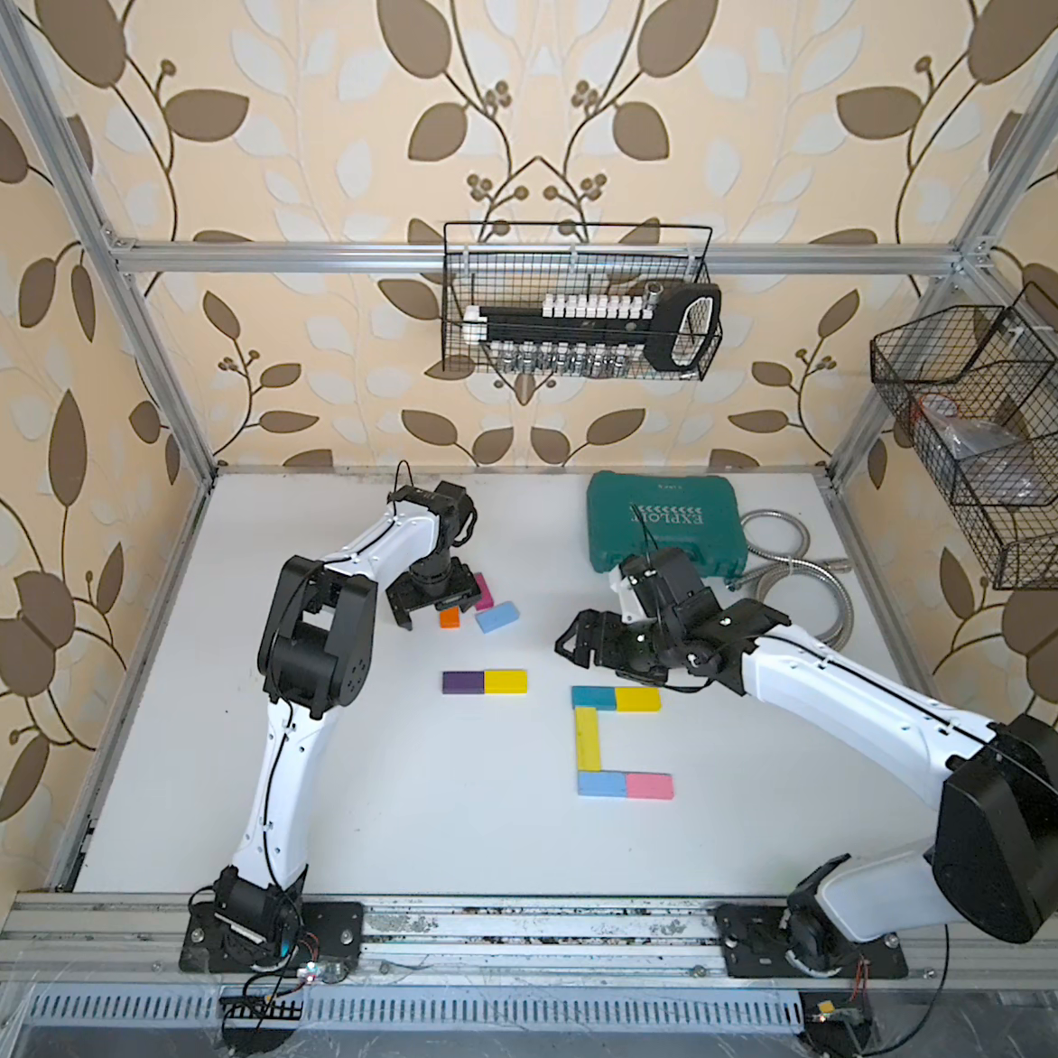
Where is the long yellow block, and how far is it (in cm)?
(589, 719), 91.9 cm
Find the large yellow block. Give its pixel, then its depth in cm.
(508, 681), 94.9 cm
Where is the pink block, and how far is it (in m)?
(641, 785), 0.852 m
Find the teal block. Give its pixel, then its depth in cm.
(580, 698), 93.1 cm
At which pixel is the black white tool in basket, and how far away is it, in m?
(677, 326), 0.853 m
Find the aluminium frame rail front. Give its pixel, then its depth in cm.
(49, 938), 76.6 cm
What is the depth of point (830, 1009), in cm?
71.0
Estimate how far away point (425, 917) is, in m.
0.77
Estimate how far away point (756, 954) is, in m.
0.73
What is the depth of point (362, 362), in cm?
109.7
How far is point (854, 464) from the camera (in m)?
1.22
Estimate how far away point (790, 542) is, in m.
1.11
